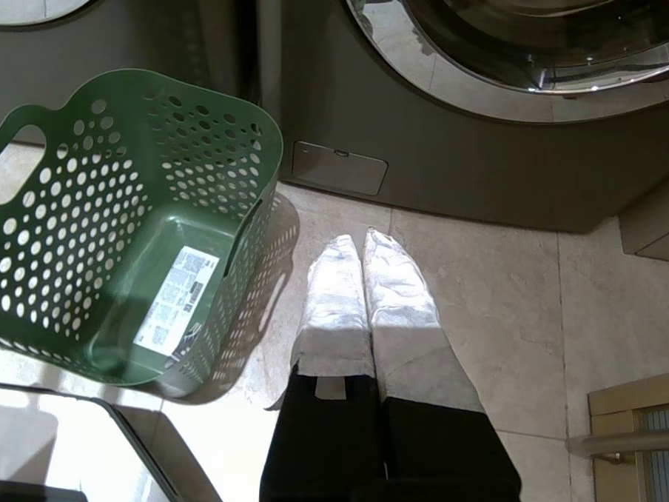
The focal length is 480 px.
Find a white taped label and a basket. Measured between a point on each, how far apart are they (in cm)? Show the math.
White taped label: pixel (168, 317), depth: about 82.5 cm
Basket: pixel (99, 272), depth: about 78.1 cm
Gap in the image plane: about 12.5 cm
Depth gap = 82.5 - 78.1 = 4.4 cm
Distance = sqrt(gap in the image plane^2 + depth gap^2) = sqrt(12.5^2 + 4.4^2) = 13.3 cm
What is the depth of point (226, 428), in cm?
76.1
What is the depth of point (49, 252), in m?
0.672
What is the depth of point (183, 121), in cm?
70.2
